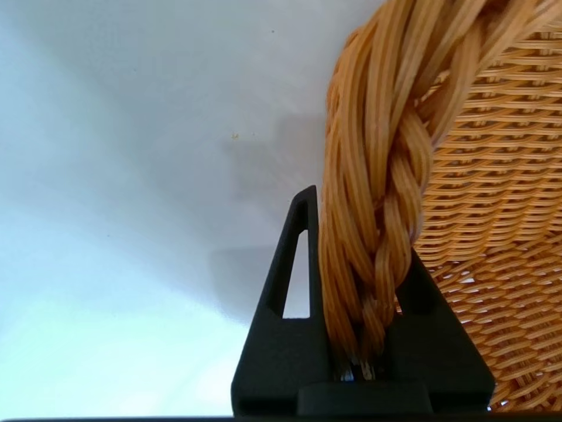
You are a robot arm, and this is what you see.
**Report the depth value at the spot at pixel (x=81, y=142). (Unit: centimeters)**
around 13.5 cm

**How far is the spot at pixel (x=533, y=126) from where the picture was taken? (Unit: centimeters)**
around 14.6 cm

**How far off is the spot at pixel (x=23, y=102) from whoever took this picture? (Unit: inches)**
around 4.9 in

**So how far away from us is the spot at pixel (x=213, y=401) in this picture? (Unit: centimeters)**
around 25.7 cm

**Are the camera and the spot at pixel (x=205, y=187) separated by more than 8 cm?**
yes

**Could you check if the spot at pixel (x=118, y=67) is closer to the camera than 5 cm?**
no

